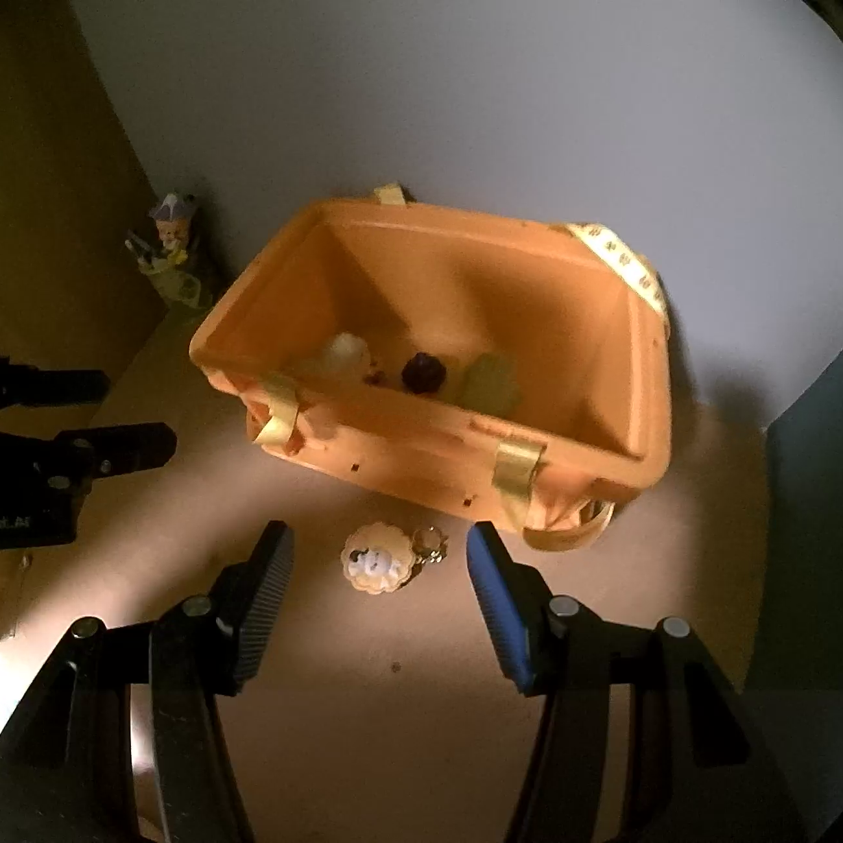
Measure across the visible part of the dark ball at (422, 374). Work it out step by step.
Physical size ≈ 3.6 cm
Edges: (405, 365), (441, 384)
Apparent size = sqrt((441 - 405)^2 + (384 - 365)^2) = 41 px
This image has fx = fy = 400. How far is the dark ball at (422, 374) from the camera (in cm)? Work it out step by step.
Depth = focal length * physical size / apparent size = 400 * 3.6 / 41 = 35.1 cm
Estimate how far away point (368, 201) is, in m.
0.293
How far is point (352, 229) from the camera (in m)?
0.312
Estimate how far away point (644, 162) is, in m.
0.178
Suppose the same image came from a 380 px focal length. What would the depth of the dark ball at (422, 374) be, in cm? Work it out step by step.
Depth = focal length * physical size / apparent size = 380 * 3.6 / 41 = 33.4 cm
